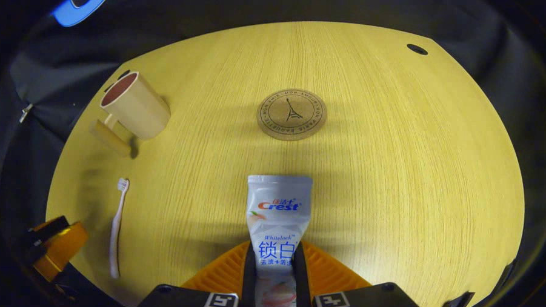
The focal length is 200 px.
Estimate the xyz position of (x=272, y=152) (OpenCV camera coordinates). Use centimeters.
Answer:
(-0.1, -0.2, 23.4)

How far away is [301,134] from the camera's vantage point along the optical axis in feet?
0.783

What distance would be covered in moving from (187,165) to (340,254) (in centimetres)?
22.1

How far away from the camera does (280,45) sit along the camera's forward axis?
14.40 inches

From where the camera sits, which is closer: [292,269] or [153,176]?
[292,269]

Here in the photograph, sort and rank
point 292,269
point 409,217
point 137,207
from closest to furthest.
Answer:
point 292,269 → point 409,217 → point 137,207

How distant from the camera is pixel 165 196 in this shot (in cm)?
22.3

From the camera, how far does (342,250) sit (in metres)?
0.164

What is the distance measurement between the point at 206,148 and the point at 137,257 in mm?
208

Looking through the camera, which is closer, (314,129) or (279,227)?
(279,227)

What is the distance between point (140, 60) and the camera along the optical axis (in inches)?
19.29

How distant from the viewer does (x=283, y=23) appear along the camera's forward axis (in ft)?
1.399

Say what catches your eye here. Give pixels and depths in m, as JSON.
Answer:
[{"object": "toothpaste", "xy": [277, 221], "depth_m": 0.122}, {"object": "cup", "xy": [136, 106], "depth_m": 0.221}, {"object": "desktop", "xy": [400, 179], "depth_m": 0.189}]

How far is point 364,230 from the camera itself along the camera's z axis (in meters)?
0.170

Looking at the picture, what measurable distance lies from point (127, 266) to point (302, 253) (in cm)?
26.2

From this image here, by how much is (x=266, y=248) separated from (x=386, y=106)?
0.853ft

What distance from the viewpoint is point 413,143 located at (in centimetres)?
20.8

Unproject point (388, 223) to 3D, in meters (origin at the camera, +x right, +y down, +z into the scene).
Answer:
(0.122, 0.083, 0.168)
